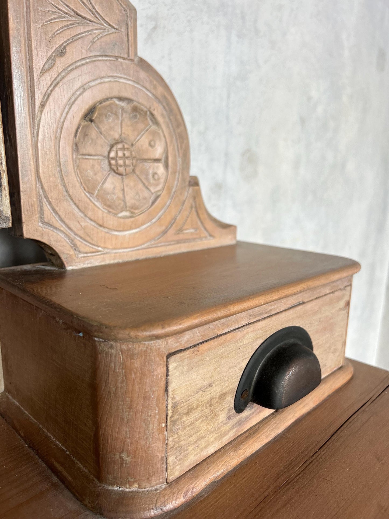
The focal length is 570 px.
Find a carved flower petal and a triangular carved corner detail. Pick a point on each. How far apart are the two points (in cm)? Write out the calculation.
Carved flower petal: pixel (108, 120), depth ~ 45.9 cm
Triangular carved corner detail: pixel (197, 223), depth ~ 54.4 cm
Offset in the image plane ~ 10.7 cm
Depth offset = 54.4 - 45.9 = 8.5 cm
Straight-line distance = sqrt(offset in the image plane**2 + depth offset**2) = sqrt(10.7**2 + 8.5**2) = 13.7 cm
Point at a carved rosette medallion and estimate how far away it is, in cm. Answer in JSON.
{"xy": [121, 156], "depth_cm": 47.0}
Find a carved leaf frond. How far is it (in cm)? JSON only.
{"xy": [63, 49], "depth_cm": 42.2}
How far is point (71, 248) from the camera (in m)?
0.444
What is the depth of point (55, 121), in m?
0.426
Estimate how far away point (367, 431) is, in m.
0.435
